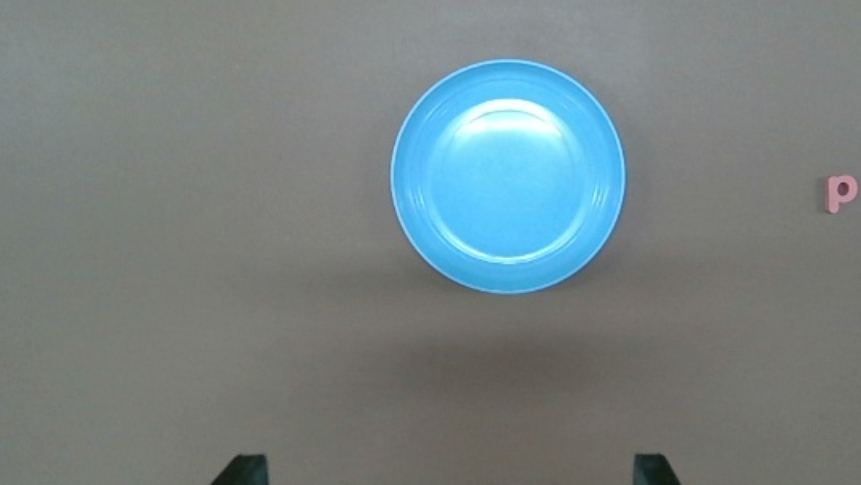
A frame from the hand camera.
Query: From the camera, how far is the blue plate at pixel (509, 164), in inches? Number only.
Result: 21.1
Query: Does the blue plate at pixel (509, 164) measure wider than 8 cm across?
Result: yes
